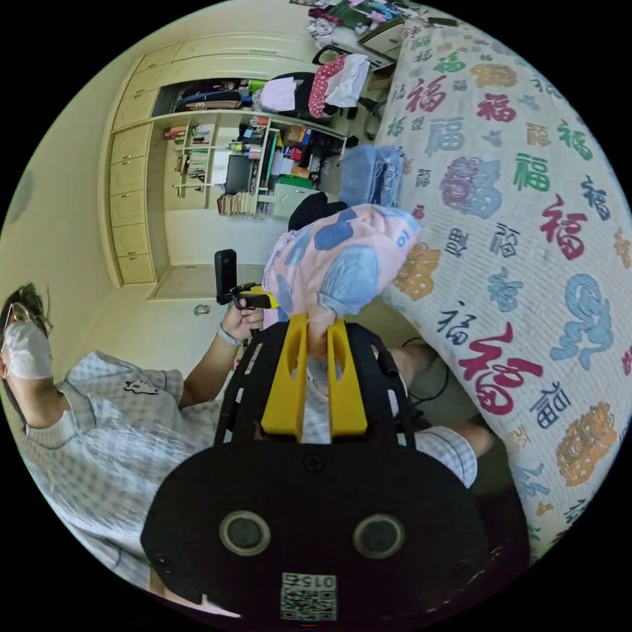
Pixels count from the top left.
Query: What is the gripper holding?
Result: It is holding a piece of pink fabric with blue patches.
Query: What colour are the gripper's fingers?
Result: The gripper's fingers are yellow.
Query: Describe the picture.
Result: A masked person sits beside a bed with a patterned cover while a gripper holds up some fabric, with shelves and cabinets in the background.
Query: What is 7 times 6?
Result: 7 times 6 is 42.
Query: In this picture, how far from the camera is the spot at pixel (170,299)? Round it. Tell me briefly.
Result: In camera coordinates, the spot at pixel (170,299) has a depth of 1.6 m.
